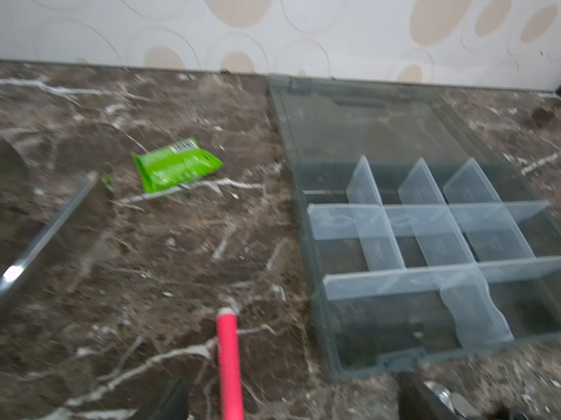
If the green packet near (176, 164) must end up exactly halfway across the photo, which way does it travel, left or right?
right
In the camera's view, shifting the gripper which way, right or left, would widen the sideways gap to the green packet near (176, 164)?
right
